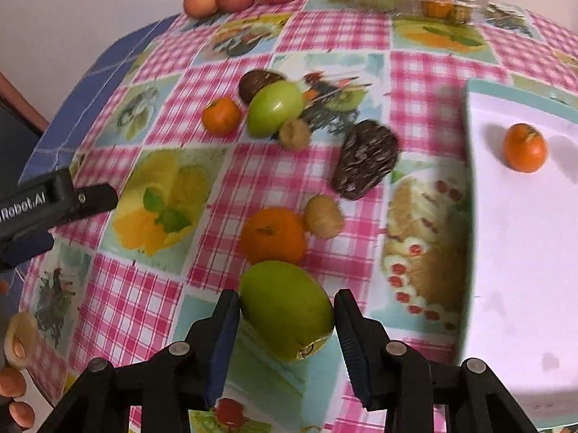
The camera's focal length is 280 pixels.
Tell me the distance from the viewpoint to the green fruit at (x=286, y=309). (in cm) 10.9 cm
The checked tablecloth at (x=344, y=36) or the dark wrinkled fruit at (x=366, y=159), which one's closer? the dark wrinkled fruit
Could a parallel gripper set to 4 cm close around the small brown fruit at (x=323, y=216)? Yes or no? yes
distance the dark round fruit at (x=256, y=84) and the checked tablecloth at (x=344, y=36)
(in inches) 5.0 in
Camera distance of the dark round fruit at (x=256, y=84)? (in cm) 21.7 cm
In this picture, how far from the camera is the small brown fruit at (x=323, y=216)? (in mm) 161 mm
